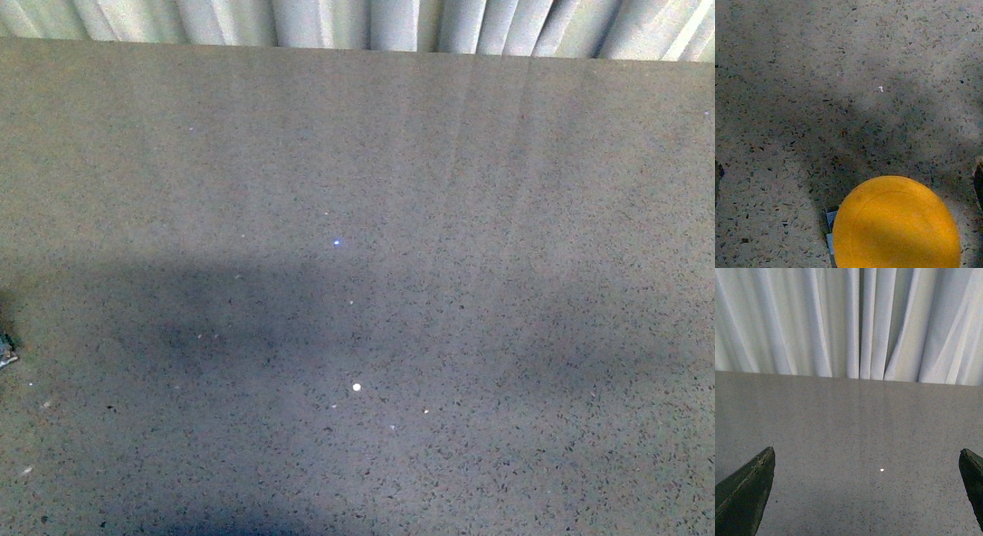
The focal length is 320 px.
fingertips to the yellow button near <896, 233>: Right 13 millimeters; down 5 millimeters; back 21 millimeters
